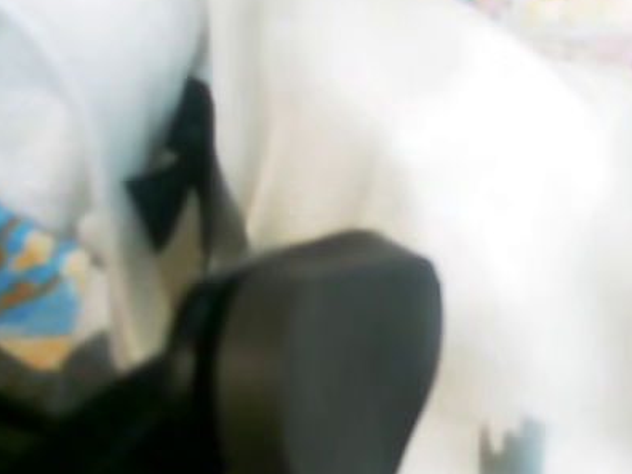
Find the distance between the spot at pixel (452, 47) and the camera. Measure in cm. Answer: 22.5 centimeters
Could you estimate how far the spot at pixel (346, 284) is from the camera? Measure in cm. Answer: 9.6 centimeters
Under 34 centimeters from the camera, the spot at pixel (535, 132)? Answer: yep
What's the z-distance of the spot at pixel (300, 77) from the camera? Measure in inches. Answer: 9.0 inches
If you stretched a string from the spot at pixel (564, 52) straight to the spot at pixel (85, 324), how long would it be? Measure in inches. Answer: 6.6 inches
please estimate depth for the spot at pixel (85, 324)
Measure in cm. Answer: 30.0 centimeters
